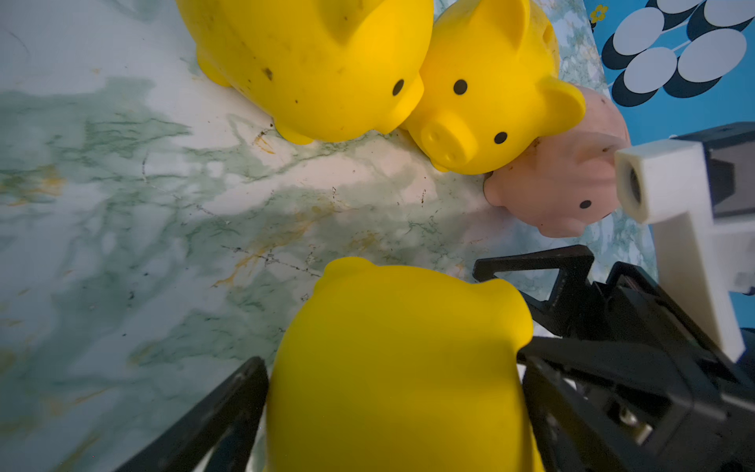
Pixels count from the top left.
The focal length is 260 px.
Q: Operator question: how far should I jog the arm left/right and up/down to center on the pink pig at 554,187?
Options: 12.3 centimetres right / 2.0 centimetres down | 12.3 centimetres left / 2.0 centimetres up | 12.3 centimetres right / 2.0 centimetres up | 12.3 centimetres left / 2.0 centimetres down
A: 12.3 centimetres right / 2.0 centimetres up
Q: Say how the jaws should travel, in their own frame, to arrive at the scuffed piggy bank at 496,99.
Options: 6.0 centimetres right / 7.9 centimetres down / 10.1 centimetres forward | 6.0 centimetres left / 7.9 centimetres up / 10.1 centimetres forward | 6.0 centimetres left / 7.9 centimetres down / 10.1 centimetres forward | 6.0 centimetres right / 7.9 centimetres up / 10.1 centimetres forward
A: 6.0 centimetres right / 7.9 centimetres up / 10.1 centimetres forward
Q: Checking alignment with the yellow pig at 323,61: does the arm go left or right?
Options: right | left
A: left
